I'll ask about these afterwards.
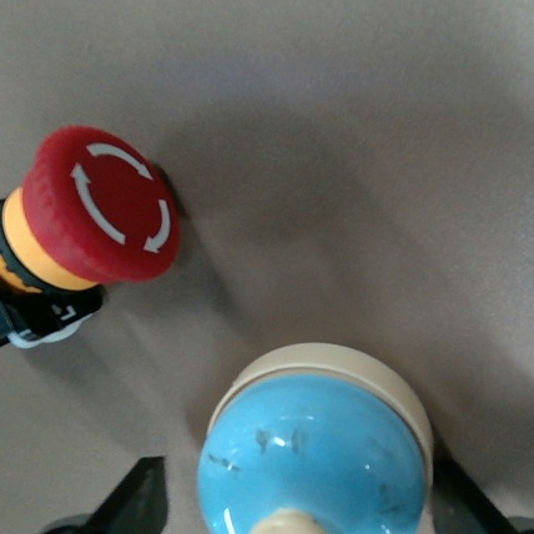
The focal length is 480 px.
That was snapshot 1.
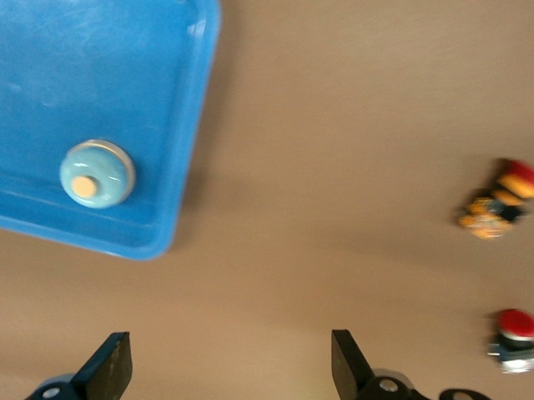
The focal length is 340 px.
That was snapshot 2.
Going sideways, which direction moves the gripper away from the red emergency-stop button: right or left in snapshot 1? right
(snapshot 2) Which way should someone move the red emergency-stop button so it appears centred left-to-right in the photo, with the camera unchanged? left
